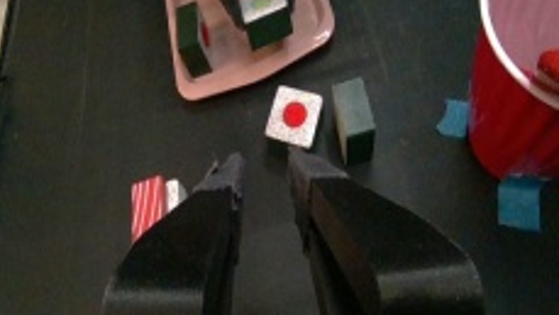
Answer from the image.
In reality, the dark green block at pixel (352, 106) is 2.4 cm wide.
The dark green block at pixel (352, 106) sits 28.2 cm from the camera.
